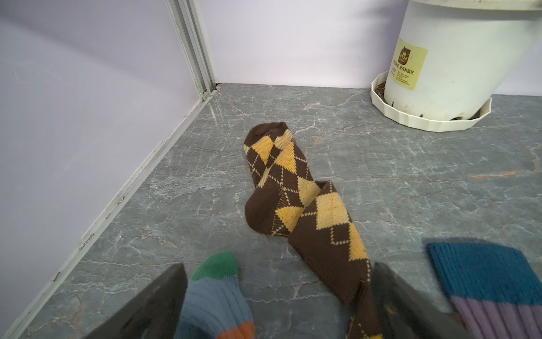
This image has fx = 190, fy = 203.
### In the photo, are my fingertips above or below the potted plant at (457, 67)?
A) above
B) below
B

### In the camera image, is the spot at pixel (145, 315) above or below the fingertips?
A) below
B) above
A

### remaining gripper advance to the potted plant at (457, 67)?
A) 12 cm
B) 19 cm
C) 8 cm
B

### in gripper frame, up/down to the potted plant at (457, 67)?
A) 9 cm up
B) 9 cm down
A

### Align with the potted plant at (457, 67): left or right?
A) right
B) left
A

